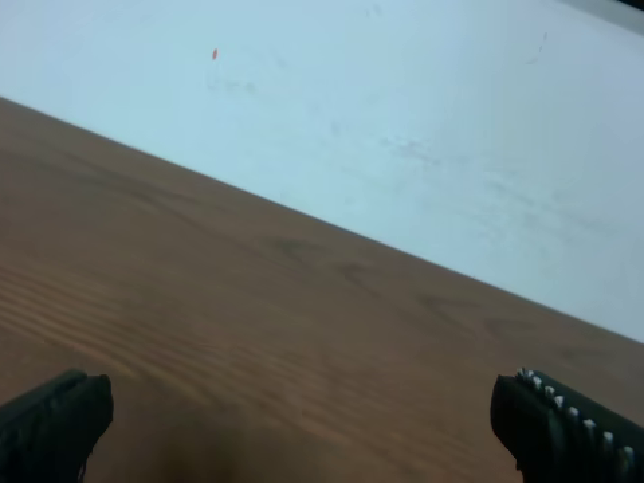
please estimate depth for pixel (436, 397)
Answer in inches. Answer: roughly 17.3 inches
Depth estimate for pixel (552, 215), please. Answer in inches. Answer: roughly 23.8 inches
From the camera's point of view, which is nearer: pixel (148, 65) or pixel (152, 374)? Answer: pixel (152, 374)
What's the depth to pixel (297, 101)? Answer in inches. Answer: roughly 22.2 inches
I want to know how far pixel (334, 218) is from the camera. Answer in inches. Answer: roughly 25.4 inches
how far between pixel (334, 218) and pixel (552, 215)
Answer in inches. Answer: roughly 11.7 inches
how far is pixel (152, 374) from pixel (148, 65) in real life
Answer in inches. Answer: roughly 16.3 inches
